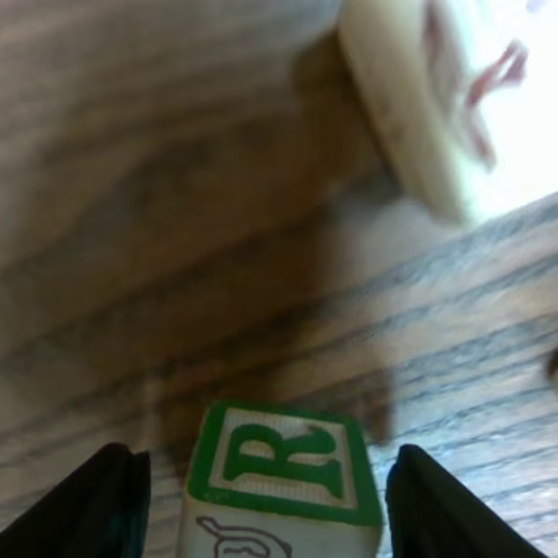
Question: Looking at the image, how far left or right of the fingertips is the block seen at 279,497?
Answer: Right 0.5 centimetres

